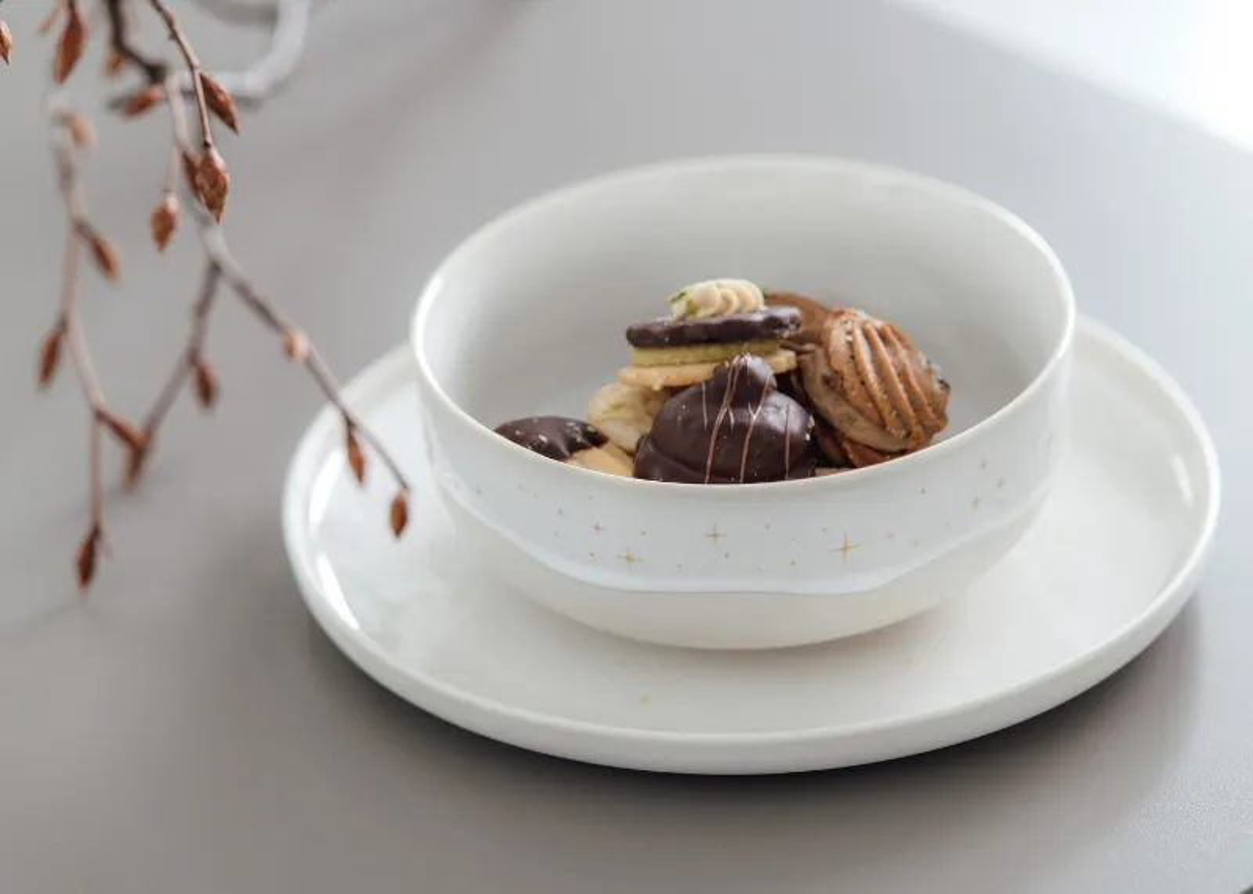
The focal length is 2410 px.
the chocolate-dipped cookie @ [708, 335] camera depth: 0.573 m.
depth to the white ceramic plate: 0.534 m.
the cookie @ [693, 371] depth: 0.574 m.
measured distance the chocolate glazed cookie @ [729, 431] to the white ceramic plate @ [772, 697]: 0.060 m.
the point at [350, 235] depth beyond the point at [664, 340]: 0.195 m.
depth of the point at [733, 418]: 0.539 m.
the chocolate glazed cookie @ [729, 431] camera depth: 0.537 m.
